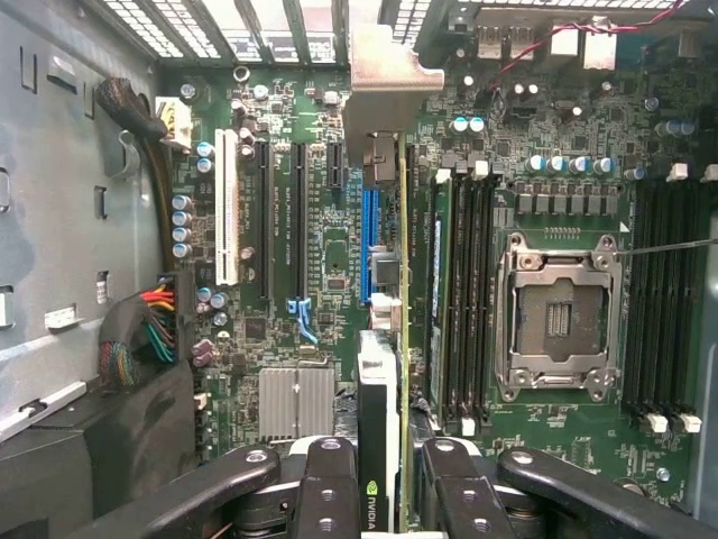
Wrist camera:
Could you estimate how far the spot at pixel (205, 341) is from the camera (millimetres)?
261 millimetres
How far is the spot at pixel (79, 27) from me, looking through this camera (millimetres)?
179 millimetres
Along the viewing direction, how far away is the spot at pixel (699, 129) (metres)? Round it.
0.26 metres
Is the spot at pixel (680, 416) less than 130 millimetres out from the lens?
No
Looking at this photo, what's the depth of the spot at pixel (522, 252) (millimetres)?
260 millimetres
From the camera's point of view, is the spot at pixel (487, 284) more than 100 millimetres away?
Yes
